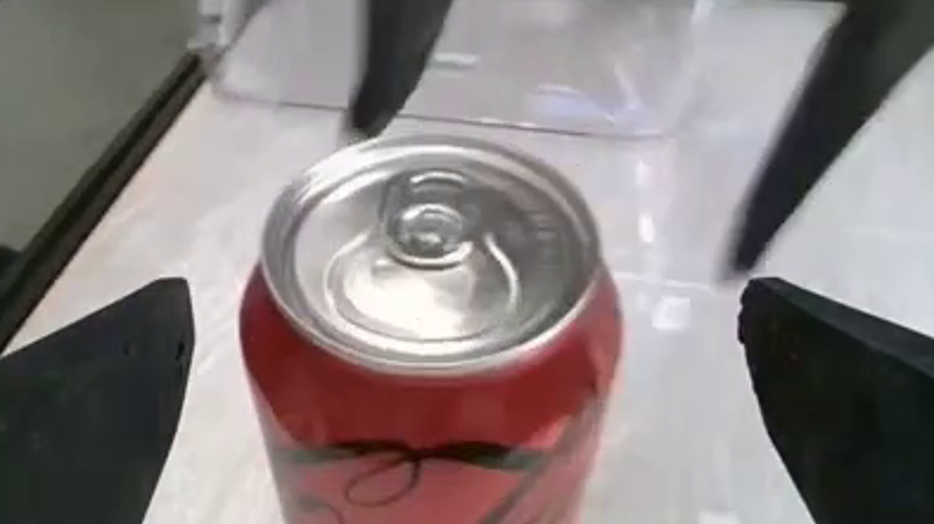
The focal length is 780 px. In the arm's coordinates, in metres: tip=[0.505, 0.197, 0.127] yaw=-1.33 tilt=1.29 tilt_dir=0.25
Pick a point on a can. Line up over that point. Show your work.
Can: pixel (434, 340)
Going straight down, the gripper lands at: (472, 311)
Offset right in the picture ≈ -0.005 m
Offset up in the picture ≈ -0.008 m
Picture right, in the arm's axes = (cos(yaw), sin(yaw)) = (cos(-1.33), sin(-1.33)) = (0.238, -0.971)
Picture up, in the arm's axes = (-sin(yaw), cos(yaw)) = (0.971, 0.238)
Move = offset right * picture right + offset up * picture up = -0.005 * (0.238, -0.971) + (-0.008) * (0.971, 0.238) = (-0.009, 0.003) m
Goal = tip + move = (0.505, 0.197) + (-0.009, 0.003) = (0.496, 0.200) m
Distance to move = sqrt((-0.009)^2 + 0.003^2) = 0.009 m
Lined up before moving (within 0.02 m)? 0.009 < 0.02, so yes
